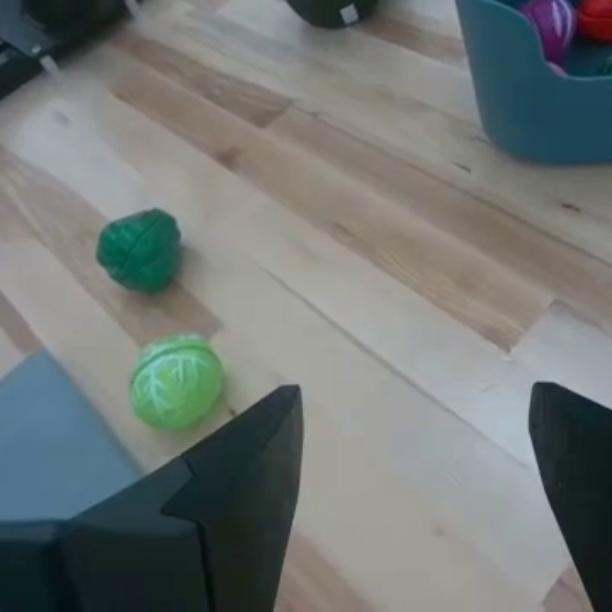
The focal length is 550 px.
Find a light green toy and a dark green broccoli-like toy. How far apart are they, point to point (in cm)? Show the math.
Light green toy: pixel (177, 379), depth: about 28.2 cm
Dark green broccoli-like toy: pixel (138, 252), depth: about 34.1 cm
Gap across the image: about 8.4 cm
Depth gap = 34.1 - 28.2 = 5.9 cm
Distance = sqrt(gap across the image^2 + depth gap^2) = sqrt(8.4^2 + 5.9^2) = 10.3 cm
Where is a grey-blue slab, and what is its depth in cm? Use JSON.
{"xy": [26, 459], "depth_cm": 30.5}
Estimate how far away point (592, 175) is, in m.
0.344
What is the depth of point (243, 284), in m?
0.357
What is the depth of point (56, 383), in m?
0.329
